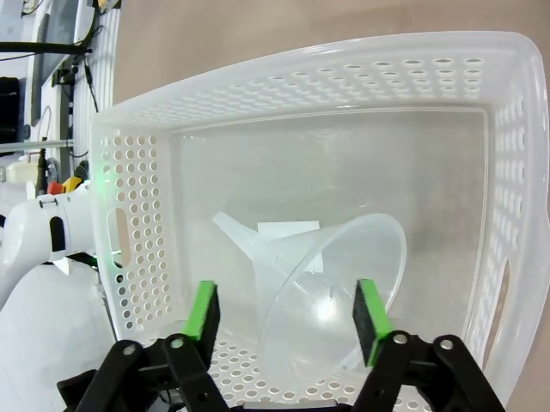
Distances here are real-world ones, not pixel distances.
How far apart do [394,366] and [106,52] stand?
2.582ft

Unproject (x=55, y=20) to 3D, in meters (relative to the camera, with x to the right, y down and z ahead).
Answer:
(-0.716, -0.620, 0.681)

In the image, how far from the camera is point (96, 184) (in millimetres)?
227

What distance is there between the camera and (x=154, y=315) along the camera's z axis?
279 mm

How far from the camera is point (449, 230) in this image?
0.523 ft

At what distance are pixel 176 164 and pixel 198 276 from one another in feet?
0.349

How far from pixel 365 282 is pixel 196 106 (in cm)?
14.4

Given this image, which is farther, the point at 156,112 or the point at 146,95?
the point at 156,112

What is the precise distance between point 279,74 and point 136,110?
0.114 meters

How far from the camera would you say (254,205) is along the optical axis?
232mm

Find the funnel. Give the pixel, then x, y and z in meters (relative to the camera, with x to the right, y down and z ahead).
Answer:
(331,283), at (0.037, 0.049, 0.206)

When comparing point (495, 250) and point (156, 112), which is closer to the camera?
point (495, 250)

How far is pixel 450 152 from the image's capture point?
0.499ft

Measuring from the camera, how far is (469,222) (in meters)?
0.152

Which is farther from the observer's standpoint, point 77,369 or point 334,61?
point 77,369

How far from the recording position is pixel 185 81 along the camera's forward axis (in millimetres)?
145

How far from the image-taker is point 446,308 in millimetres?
165

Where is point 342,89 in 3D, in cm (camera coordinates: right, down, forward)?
(3.3, -6.1, 14.5)
